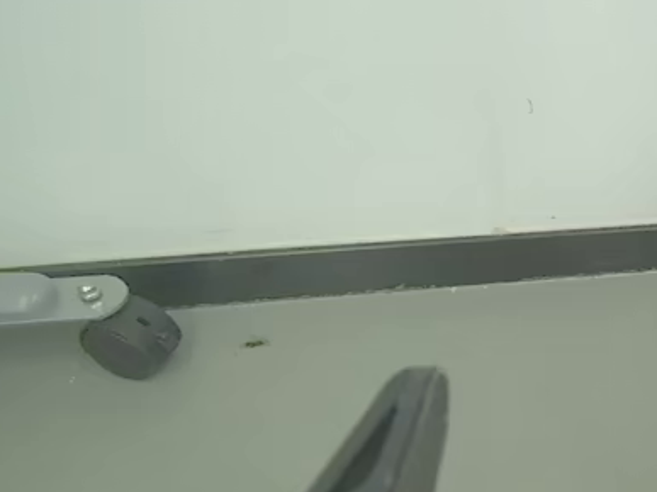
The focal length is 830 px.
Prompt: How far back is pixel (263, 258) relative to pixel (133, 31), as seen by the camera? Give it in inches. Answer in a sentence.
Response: Pixel (263, 258) sits 4.0 inches further back.

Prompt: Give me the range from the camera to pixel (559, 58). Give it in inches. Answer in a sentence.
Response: It's about 22.3 inches away.

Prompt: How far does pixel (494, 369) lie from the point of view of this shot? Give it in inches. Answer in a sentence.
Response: The camera is 24.1 inches from pixel (494, 369).

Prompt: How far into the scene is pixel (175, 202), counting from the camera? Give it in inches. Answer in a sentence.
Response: It's 25.7 inches away.

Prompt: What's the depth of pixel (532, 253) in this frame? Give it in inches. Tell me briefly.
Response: Estimated at 26.2 inches.

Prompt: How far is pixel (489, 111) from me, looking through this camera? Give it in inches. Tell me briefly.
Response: About 23.3 inches from the camera.

